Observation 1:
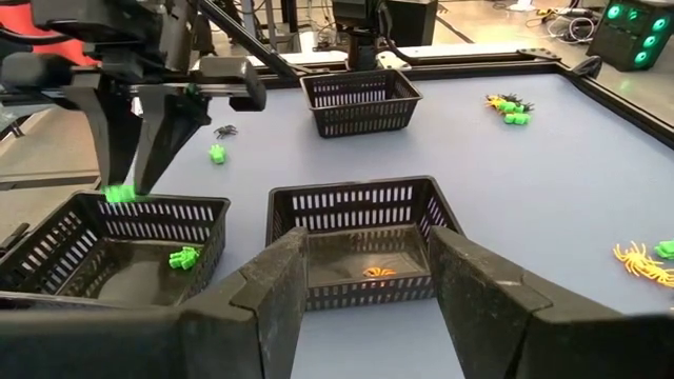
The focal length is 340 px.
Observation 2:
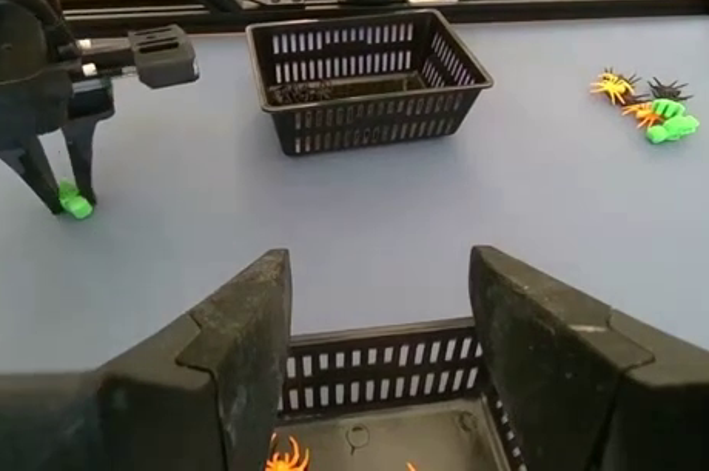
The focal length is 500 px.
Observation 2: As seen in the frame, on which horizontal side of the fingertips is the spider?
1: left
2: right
2: right
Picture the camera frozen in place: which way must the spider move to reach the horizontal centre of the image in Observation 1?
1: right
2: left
1: right
